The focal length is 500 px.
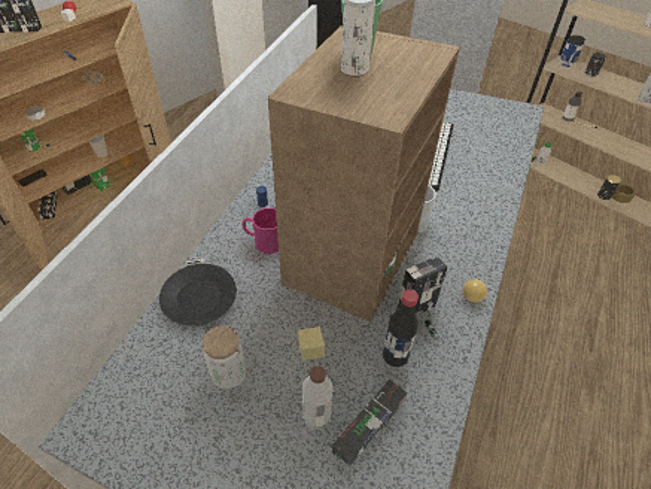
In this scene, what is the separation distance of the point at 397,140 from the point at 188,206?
2.732 ft

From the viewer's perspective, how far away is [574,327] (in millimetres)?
2248

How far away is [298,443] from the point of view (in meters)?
1.021

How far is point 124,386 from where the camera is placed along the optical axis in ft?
3.570

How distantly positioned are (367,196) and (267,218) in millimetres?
496

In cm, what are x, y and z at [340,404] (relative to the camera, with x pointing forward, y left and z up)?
(108.2, -3.0, -35.0)

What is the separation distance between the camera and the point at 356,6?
0.855 metres

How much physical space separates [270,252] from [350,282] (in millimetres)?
306

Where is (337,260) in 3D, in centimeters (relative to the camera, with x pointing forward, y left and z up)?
(112.7, -2.4, -3.6)

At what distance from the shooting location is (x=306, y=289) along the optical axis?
49.87 inches

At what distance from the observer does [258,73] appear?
1.656 meters

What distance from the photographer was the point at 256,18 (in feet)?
8.053

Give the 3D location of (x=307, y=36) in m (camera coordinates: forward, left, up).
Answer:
(1.950, 0.076, 0.810)

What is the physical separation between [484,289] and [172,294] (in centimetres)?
78.5

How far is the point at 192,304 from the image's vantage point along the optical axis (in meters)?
1.244

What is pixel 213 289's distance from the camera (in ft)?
4.196
